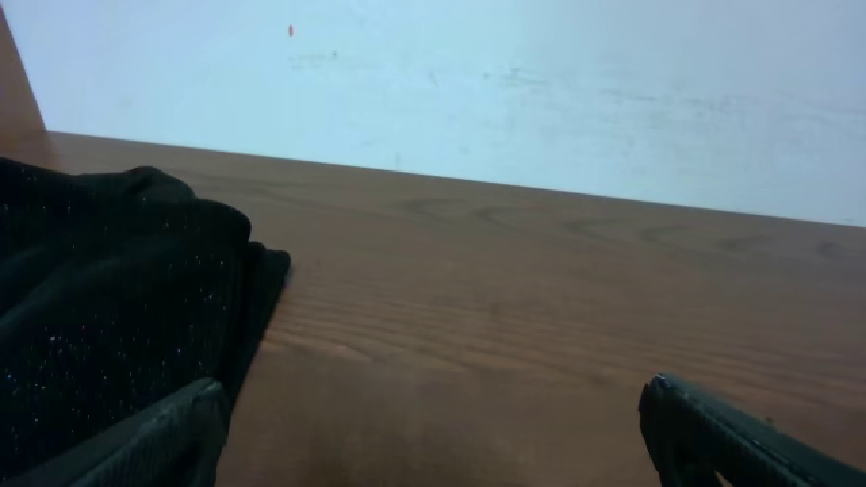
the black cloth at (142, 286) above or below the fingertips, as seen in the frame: above
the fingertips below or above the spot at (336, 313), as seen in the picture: below
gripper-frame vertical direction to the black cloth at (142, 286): down
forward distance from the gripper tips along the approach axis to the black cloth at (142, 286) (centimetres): 14.9
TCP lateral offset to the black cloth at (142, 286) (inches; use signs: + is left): +6.8
